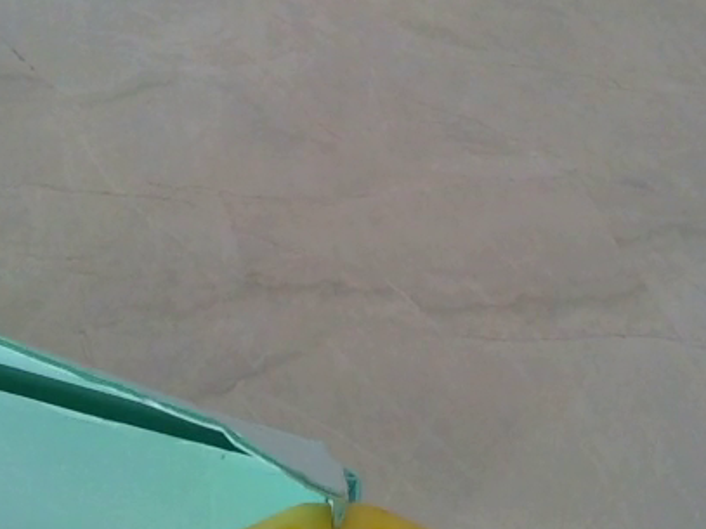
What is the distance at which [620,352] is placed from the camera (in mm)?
255

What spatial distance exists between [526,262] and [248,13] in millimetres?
178

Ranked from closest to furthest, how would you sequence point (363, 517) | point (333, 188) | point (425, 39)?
1. point (363, 517)
2. point (333, 188)
3. point (425, 39)

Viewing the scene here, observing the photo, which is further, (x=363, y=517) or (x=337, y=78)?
(x=337, y=78)

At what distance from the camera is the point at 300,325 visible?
244 millimetres

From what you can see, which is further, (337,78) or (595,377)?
(337,78)

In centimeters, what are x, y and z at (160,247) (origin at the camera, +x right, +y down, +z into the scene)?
(-7.2, -0.6, 25.3)

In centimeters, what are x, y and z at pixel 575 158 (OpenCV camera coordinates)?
(9.7, -4.6, 30.4)

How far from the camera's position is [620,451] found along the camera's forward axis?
0.768 ft

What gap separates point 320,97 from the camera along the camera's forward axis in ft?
1.000

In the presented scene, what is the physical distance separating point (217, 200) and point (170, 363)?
0.233ft

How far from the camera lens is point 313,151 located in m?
0.288

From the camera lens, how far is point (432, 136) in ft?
0.988

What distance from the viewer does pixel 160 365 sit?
0.229m

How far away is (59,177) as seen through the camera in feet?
0.867

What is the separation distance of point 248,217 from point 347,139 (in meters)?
0.059

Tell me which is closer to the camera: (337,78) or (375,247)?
(375,247)

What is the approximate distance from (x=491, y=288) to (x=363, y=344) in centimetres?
5.6

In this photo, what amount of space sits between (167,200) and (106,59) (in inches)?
3.31

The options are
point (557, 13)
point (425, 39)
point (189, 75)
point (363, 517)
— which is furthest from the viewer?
point (557, 13)

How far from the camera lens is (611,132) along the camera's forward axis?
0.316 m

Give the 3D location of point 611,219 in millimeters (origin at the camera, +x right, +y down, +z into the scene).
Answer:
(107, -19, 289)

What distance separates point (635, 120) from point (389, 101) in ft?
0.379
